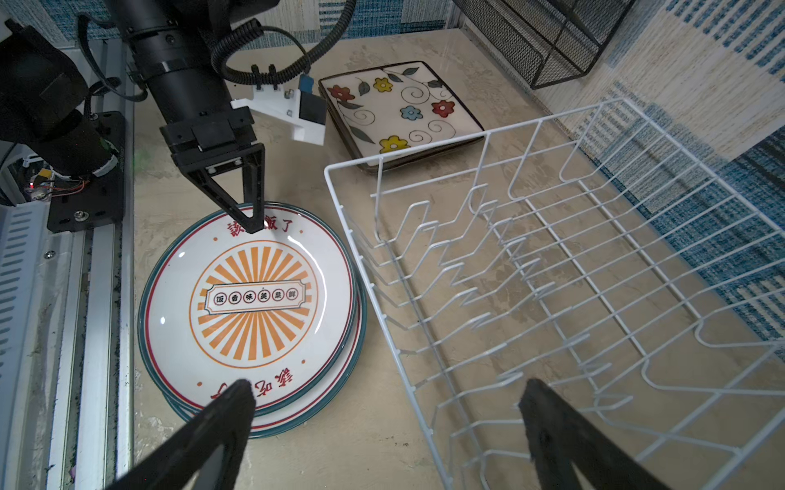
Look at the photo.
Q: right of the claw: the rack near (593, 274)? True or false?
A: True
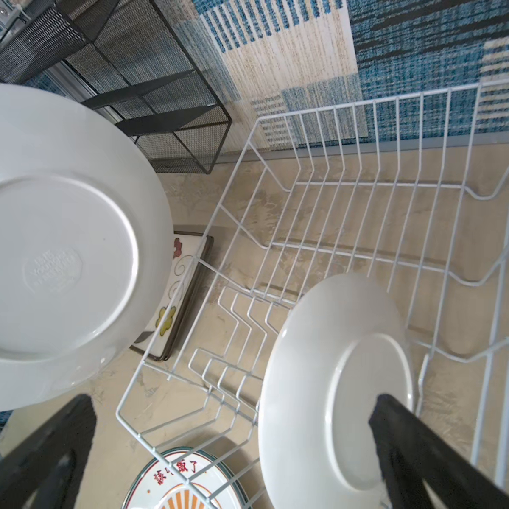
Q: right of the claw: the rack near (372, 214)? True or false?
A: True
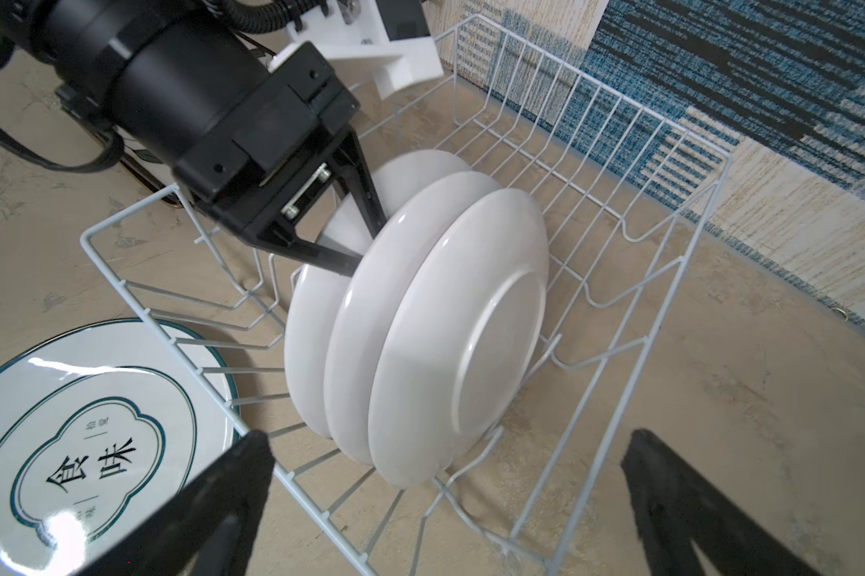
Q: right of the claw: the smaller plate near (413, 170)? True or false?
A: False
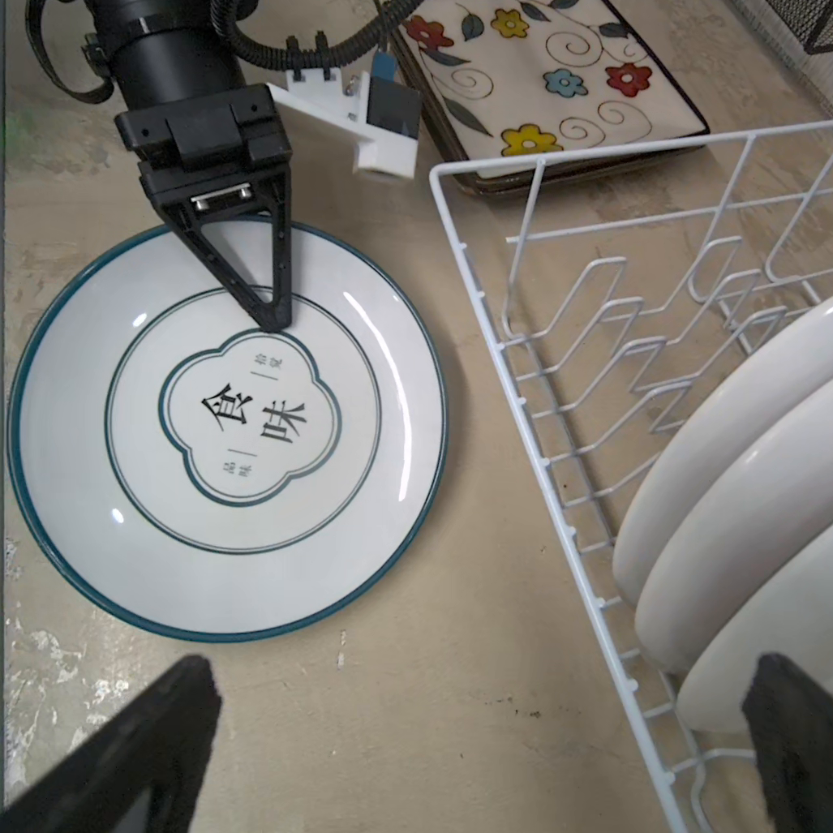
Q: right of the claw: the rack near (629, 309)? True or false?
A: True
